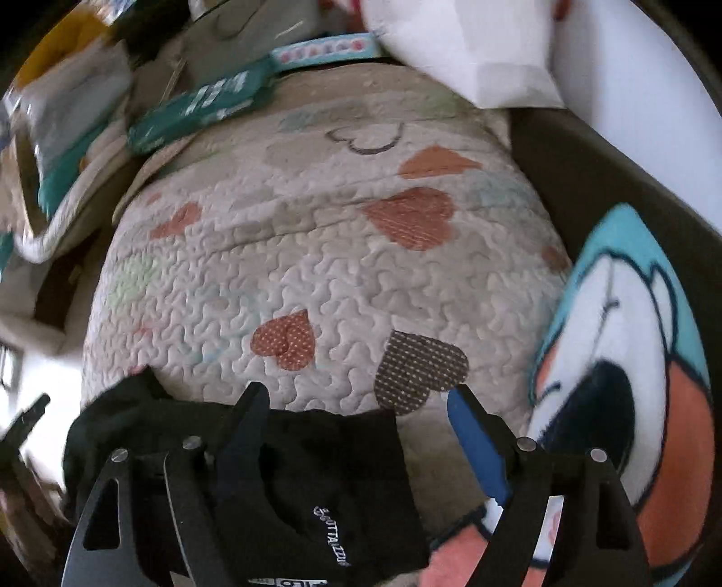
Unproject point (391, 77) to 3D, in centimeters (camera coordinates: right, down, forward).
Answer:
(6.1, -40.8, 35.6)

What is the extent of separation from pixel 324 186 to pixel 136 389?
1.023 ft

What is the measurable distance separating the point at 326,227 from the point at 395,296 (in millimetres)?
109

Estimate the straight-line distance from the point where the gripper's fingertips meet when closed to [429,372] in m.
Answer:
0.109

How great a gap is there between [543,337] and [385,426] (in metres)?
0.170

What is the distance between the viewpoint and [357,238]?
27.6 cm

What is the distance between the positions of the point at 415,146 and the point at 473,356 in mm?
284

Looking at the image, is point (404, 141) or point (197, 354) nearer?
point (197, 354)

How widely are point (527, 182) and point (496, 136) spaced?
0.420 feet

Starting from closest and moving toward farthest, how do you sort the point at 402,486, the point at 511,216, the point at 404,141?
1. the point at 402,486
2. the point at 511,216
3. the point at 404,141

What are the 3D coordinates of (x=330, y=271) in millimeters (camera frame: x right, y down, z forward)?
(-25, -39, 268)

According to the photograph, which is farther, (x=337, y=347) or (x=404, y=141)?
(x=404, y=141)

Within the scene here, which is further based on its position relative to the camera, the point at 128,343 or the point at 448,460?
the point at 128,343

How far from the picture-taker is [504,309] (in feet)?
0.753

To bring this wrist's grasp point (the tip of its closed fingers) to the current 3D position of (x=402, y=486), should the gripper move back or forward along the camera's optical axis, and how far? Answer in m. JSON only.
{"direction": "forward", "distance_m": 0.026}

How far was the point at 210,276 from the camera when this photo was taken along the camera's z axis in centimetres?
28.4

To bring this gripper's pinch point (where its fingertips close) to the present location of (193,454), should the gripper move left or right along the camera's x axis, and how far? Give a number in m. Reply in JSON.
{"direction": "left", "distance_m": 0.050}

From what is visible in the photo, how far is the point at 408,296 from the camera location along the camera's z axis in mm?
246

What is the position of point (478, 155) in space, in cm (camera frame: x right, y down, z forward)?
(17.1, -22.0, 31.9)

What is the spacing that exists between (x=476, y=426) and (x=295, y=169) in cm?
36.1

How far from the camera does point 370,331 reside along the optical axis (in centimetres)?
23.9

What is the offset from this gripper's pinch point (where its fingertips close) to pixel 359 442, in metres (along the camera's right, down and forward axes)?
(0.001, 0.054, 0.049)

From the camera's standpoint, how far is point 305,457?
172 mm

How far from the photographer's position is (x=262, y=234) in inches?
11.42

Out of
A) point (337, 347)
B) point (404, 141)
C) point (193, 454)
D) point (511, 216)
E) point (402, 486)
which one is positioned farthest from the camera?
point (404, 141)

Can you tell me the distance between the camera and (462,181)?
28.5 cm

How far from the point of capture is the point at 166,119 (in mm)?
345
